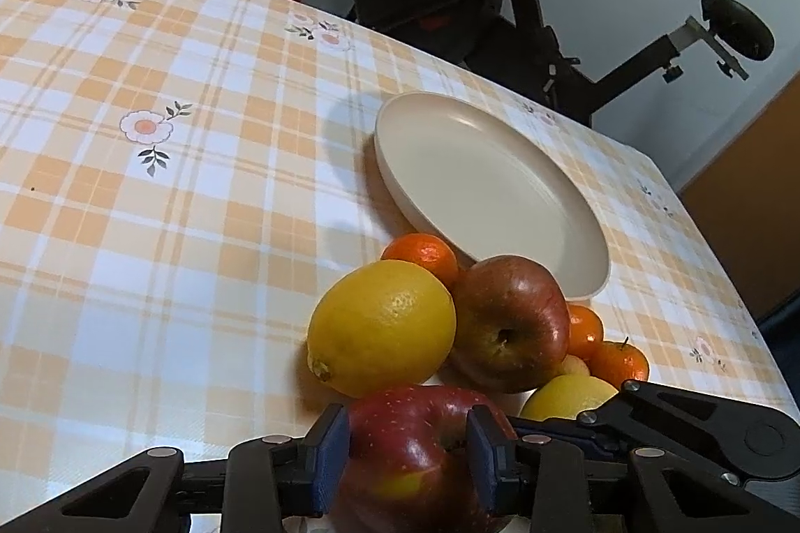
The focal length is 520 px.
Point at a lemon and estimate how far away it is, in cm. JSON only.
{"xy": [383, 327], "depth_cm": 19.2}
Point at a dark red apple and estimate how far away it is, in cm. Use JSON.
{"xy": [407, 478], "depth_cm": 14.3}
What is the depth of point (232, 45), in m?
0.345
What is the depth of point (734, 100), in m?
1.202
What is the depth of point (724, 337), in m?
0.476
